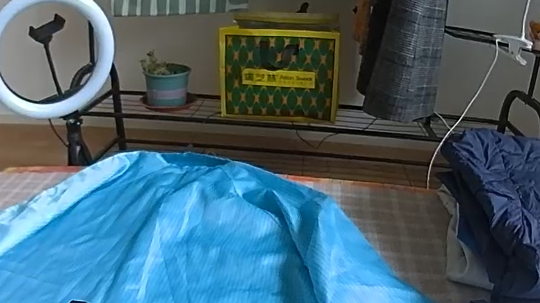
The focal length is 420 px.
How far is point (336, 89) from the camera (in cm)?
117.0
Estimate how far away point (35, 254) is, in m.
0.512
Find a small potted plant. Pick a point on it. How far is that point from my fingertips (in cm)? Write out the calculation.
Where the fingertips would meet: pixel (282, 296), depth ≈ 12.9 cm
Small potted plant: pixel (167, 81), depth ≈ 126.0 cm
Forward = object depth - fingertip depth = 126.0 - 12.9 = 113.1 cm
Right of the fingertips ≈ -34.9 cm
Down from the fingertips ≈ -35.1 cm
Distance = √(forward² + right² + down²) = √(113.1² + (-34.9)² + (-35.1)²) = 123.5 cm
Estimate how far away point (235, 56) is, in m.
1.161
